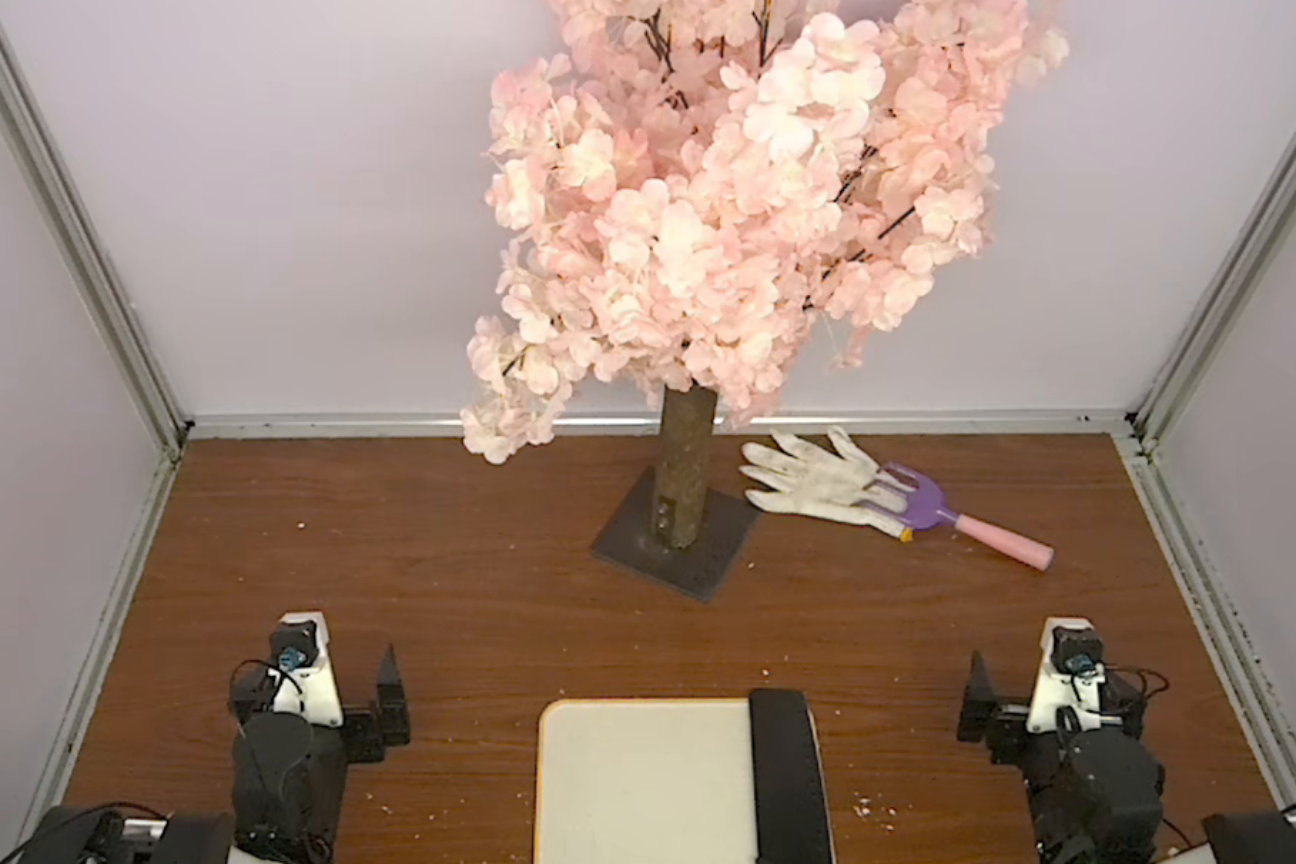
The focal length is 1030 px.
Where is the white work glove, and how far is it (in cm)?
(786, 471), 118.7 cm
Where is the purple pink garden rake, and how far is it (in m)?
(927, 508), 1.136 m
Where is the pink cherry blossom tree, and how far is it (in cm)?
(707, 173), 61.7 cm
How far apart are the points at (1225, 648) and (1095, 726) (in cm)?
37.6
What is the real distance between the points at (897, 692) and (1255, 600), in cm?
42.8
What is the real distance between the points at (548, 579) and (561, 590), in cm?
2.0
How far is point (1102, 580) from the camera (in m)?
1.098
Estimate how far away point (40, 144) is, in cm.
96.8
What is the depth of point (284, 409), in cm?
130.2
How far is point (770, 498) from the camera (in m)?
1.166
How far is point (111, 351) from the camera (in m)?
1.144
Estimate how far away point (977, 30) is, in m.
0.719
